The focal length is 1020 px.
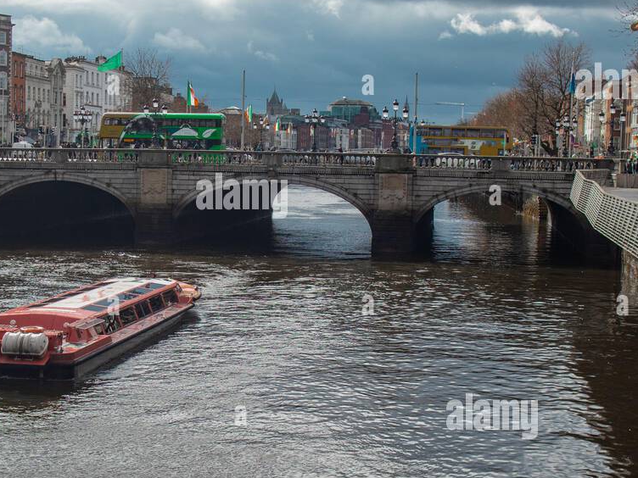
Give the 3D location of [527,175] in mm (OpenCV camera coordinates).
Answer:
(11822, -3653, 59116)

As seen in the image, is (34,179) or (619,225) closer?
(619,225)

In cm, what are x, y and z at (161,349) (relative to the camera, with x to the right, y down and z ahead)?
(-516, 364, 3319)

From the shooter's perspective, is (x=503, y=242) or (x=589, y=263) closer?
(x=589, y=263)

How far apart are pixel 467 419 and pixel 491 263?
32.8 metres

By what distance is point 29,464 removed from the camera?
21652 mm

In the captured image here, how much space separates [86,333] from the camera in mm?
30300

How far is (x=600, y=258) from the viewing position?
57.7 m

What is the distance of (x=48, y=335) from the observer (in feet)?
93.2

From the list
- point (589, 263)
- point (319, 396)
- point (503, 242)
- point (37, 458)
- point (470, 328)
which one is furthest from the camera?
point (503, 242)

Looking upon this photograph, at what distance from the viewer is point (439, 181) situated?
5956cm

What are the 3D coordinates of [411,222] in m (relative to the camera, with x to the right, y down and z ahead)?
(5.38, -0.97, 59.86)

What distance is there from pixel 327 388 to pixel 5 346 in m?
9.11

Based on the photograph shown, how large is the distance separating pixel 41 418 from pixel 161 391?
3.79 meters

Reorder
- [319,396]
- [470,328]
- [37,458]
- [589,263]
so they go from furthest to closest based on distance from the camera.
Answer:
[589,263]
[470,328]
[319,396]
[37,458]

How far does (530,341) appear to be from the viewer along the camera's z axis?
35886 mm

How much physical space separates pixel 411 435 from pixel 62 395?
950 cm

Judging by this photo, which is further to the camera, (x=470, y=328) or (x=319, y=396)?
(x=470, y=328)

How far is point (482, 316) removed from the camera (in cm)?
4042

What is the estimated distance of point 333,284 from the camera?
48.8 metres

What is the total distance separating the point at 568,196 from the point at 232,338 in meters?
30.1

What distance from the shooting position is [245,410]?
2620 cm

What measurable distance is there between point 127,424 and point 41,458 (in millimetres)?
2977
